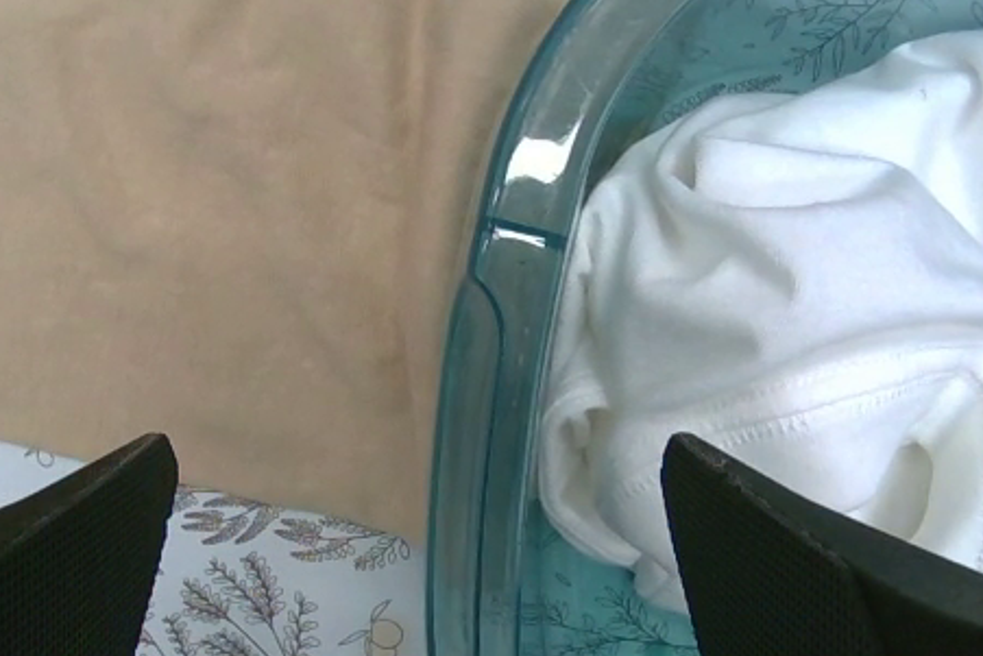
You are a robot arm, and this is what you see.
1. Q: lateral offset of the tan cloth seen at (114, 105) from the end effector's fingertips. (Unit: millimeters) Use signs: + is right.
-83
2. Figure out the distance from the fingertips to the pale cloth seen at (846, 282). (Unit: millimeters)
83
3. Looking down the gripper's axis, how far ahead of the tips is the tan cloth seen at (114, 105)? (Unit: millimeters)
117
